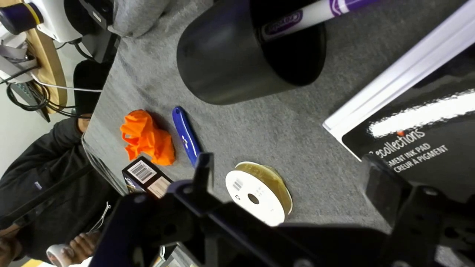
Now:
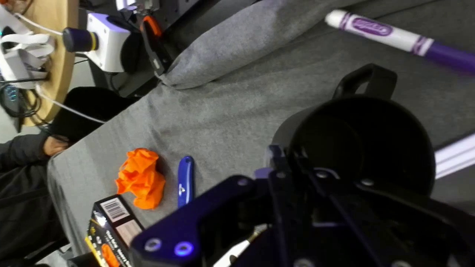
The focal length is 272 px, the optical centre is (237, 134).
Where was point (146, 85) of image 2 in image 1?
[112, 43]
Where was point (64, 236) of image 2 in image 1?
hidden
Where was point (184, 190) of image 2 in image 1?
[187, 141]
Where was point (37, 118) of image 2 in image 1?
[53, 105]
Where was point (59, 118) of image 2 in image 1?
[78, 98]
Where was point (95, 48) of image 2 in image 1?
[40, 20]
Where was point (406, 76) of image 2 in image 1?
out of view
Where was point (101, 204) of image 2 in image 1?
[128, 170]
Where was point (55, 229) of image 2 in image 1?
[118, 192]
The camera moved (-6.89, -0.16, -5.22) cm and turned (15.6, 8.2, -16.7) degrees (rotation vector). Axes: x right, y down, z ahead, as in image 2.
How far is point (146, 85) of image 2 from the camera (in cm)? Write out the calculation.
Same point in image 1: (112, 43)
Lens distortion: small
Corrected for the turn = (112, 43) rotated by (-15.6, -8.2, 16.7) degrees = (94, 79)
Shift in x = 94 - 146 = -52 px
Pixels from centre = 94 - 237 = -143 px
Depth = (focal length × move right - pixels from centre × move ahead) / shift = (272 × (-6.89) - (-143) × (-5.22)) / (-52) = (-1874.08 - 746.46) / (-52) = -2620.54 / (-52) = 50.4 cm
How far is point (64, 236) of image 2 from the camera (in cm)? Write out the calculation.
Same point in image 1: hidden, so can't triangulate
Depth ≈ 119.1 cm
